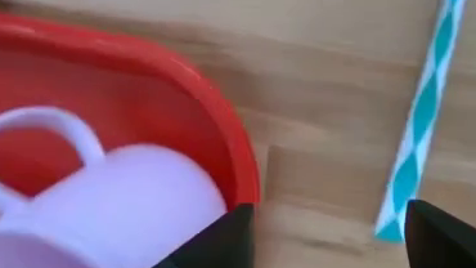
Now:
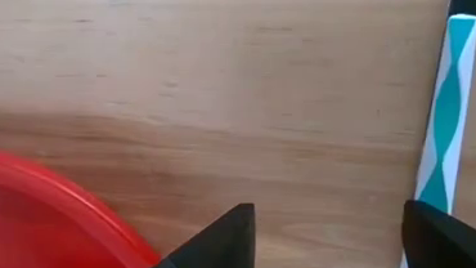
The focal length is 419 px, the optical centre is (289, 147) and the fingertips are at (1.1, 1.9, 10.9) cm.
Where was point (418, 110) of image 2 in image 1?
[421, 38]
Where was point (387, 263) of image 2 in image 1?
[390, 146]
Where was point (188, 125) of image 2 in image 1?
[266, 38]
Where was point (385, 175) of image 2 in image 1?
[395, 82]
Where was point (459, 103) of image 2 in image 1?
[451, 37]
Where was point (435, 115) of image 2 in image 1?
[435, 44]
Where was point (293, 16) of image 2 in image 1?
out of view
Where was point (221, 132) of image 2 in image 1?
[288, 44]
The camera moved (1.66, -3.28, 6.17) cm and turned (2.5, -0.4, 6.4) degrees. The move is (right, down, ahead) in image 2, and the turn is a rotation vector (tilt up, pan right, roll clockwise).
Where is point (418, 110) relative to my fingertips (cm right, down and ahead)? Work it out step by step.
Match in image 1: (421, 38)
Lens distortion: small
Without the rotation = (421, 38) rotated by (-2.5, 0.4, -6.4) degrees = (411, 43)
Disparity in y = 43 - 110 = -67 px
Pixels from centre = 43 - 147 = -104 px
Depth = (focal length × move down - pixels from centre × move ahead) / disparity = (419 × (-3.28) - (-104) × 6.17) / (-67) = (-1374.32 - (-641.68)) / (-67) = -732.64 / (-67) = 10.9 cm
Right of the camera = (x - centre x) × depth / focal length = (418 - 289) × 10.9 / 419 = 3.4 cm
Down from the camera = (y - centre y) × depth / focal length = (110 - 147) × 10.9 / 419 = -1.0 cm
Offset = (right, down, depth) - fingertips = (3.4, -1.0, 10.9) - (1.1, 1.9, 10.9) = (2.3, -2.9, 0.0) cm
Between the fingers? no
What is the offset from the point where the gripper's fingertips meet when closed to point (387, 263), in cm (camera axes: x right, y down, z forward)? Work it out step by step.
Match in image 1: (390, 146)
Lens distortion: small
Without the rotation = (390, 146) rotated by (-2.5, 0.4, -6.4) degrees = (393, 153)
Disparity in y = 153 - 263 = -110 px
Pixels from centre = 153 - 147 = 6 px
Depth = (focal length × move down - pixels from centre × move ahead) / disparity = (419 × (-3.28) - 6 × 6.17) / (-110) = (-1374.32 - 37.02) / (-110) = -1411.34 / (-110) = 12.8 cm
Right of the camera = (x - centre x) × depth / focal length = (387 - 289) × 12.8 / 419 = 3.0 cm
Down from the camera = (y - centre y) × depth / focal length = (263 - 147) × 12.8 / 419 = 3.5 cm
Offset = (right, down, depth) - fingertips = (3.0, 3.5, 12.8) - (1.1, 1.9, 10.9) = (1.9, 1.6, 1.9) cm
Between the fingers? no
